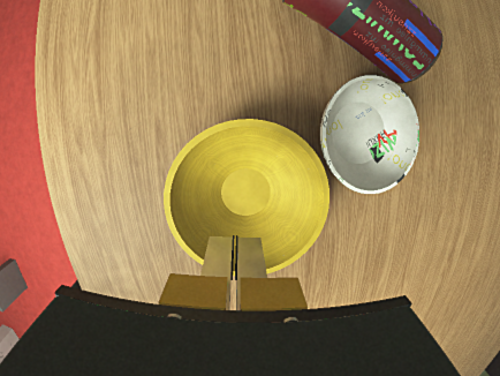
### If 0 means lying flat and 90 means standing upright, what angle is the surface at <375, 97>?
49°.

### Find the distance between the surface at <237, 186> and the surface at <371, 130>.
129 mm.

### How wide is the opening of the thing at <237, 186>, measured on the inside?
114 mm.

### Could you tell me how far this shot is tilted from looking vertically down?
16°.

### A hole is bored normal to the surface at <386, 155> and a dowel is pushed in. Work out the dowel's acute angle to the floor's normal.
46°.

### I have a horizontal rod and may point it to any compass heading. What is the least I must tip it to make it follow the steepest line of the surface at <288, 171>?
40°.

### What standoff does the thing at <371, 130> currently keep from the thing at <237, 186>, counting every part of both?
5 mm.

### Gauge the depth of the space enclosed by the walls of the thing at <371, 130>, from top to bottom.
29 mm.

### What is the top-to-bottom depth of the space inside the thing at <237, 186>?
34 mm.

